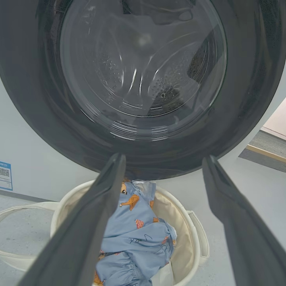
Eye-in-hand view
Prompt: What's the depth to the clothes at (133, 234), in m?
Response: 0.404

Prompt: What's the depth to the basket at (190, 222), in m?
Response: 0.472

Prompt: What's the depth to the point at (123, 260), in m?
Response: 0.378

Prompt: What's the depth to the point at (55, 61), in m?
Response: 0.360

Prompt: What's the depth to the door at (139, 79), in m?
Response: 0.405

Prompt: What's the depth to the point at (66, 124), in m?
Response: 0.406

